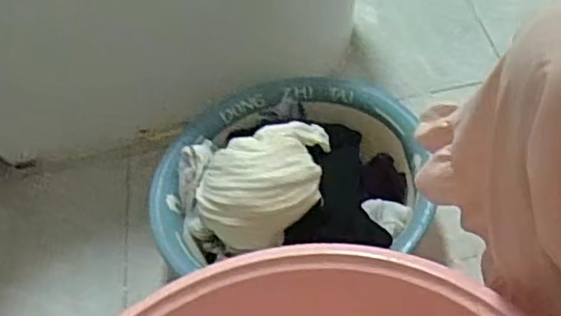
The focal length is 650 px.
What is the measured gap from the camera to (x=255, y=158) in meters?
0.731

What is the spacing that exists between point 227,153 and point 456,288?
1.108ft

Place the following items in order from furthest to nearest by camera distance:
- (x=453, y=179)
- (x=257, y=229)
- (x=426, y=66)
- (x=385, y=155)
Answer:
(x=426, y=66), (x=385, y=155), (x=257, y=229), (x=453, y=179)

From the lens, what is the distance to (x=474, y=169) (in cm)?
50.6

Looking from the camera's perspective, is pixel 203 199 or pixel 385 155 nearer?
pixel 203 199

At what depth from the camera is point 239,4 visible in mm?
1068

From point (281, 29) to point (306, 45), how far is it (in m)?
0.063

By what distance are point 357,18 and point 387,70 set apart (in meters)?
0.130

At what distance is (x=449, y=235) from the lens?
0.834m

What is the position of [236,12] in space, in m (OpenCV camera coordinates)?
(-0.070, -0.238, 1.087)

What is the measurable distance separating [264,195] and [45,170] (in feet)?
1.488

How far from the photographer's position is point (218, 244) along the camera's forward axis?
0.811 metres

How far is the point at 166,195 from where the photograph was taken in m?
0.847

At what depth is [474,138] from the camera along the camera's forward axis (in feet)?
1.610

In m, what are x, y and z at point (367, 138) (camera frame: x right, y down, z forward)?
(0.122, -0.027, 0.906)

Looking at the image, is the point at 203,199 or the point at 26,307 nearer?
the point at 203,199

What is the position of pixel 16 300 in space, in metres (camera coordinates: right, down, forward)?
(-0.353, 0.192, 0.937)

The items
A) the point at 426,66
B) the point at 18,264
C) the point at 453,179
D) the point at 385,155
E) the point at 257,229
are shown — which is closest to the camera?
the point at 453,179

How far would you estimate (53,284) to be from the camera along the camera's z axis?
0.944 meters

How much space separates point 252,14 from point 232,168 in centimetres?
42.2

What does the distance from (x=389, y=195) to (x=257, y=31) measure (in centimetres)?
42.0

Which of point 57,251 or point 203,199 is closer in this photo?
point 203,199

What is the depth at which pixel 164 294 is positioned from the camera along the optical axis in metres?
0.545
